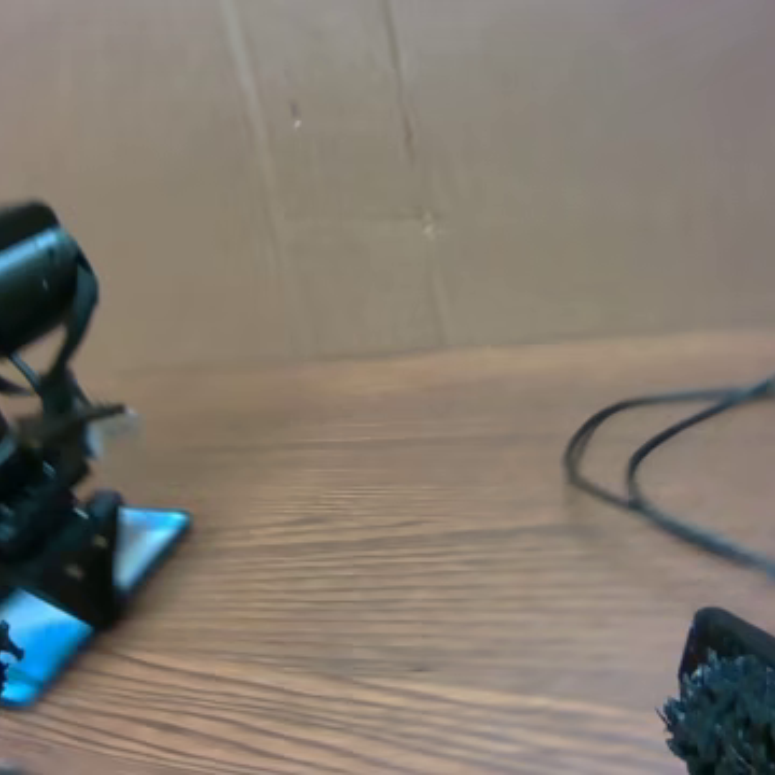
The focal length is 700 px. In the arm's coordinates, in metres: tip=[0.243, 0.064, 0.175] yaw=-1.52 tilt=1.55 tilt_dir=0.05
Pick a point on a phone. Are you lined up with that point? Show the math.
Phone: at (48, 633)
Spot straight below the gripper: below the picture
Gap right in the picture ≈ -0.205 m
Gap up in the picture ≈ 0.211 m
Picture right, in the arm's axes = (cos(yaw), sin(yaw)) = (cos(-1.52), sin(-1.52)) = (0.051, -0.999)
Picture up, in the arm's axes = (-sin(yaw), cos(yaw)) = (0.999, 0.051)
Move = gap right × picture right + gap up × picture up = -0.205 × (0.051, -0.999) + 0.211 × (0.999, 0.051) = (0.200, 0.216) m
New position = tip + move = (0.243, 0.064) + (0.200, 0.216) = (0.443, 0.280) m
Distance to move = √(0.200² + 0.216²) = 0.294 m
Lined up (within 0.02 m)? 0.294 ≥ 0.02, so no
